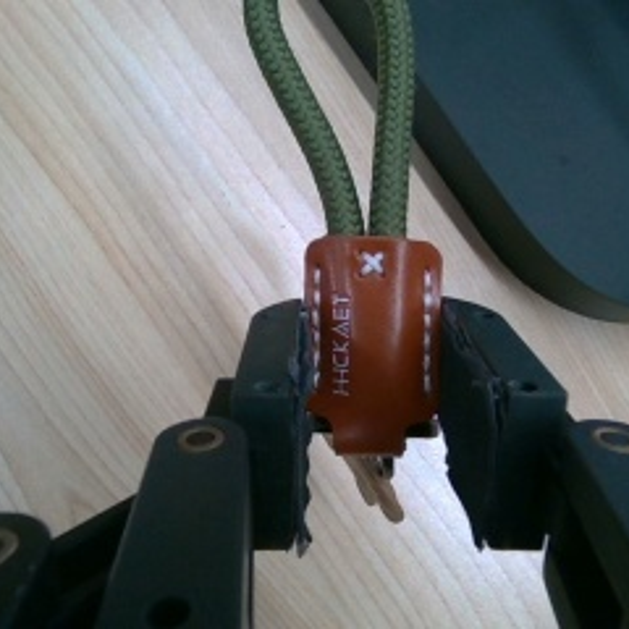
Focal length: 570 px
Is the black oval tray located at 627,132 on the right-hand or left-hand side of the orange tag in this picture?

right

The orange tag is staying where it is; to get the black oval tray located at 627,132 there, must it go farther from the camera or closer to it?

closer

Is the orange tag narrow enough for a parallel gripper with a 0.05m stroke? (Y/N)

Y

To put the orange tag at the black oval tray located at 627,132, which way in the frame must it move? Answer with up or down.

up

